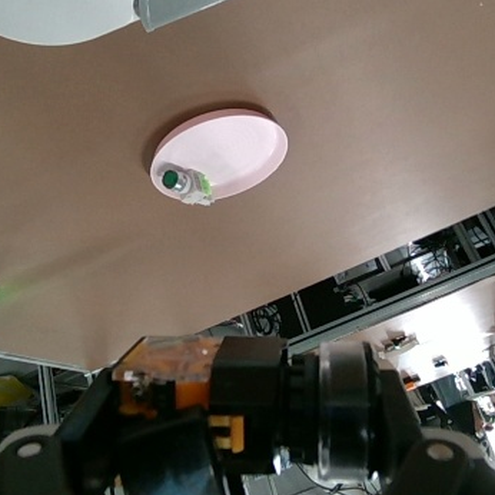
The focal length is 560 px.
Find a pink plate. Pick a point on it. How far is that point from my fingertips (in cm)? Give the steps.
Where the fingertips would meet: pixel (248, 410), depth ≈ 16.4 cm
Pink plate: pixel (236, 145), depth ≈ 71.6 cm
Ahead = object depth - fingertip depth = 71.6 - 16.4 = 55.2 cm
Right of the fingertips ≈ -5.0 cm
Down from the fingertips ≈ -13.4 cm
Straight-line distance = √(ahead² + right² + down²) = √(55.2² + (-5.0)² + (-13.4)²) = 57.0 cm
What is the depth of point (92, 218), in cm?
77.4
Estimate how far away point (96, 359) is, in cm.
130.0
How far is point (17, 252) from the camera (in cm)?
79.0
